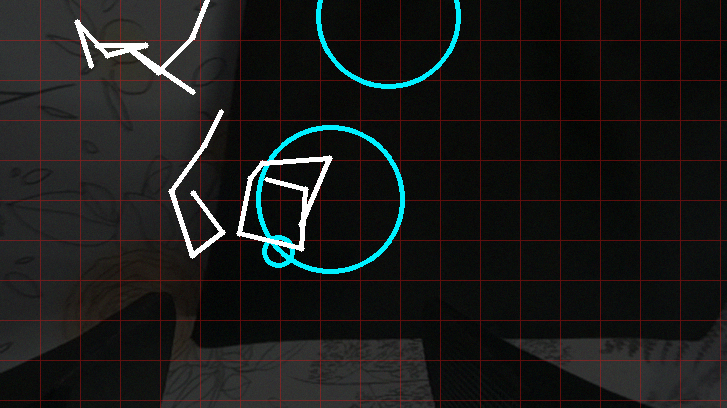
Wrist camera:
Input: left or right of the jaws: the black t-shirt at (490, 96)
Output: right
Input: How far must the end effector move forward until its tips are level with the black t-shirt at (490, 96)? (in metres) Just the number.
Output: 0.070
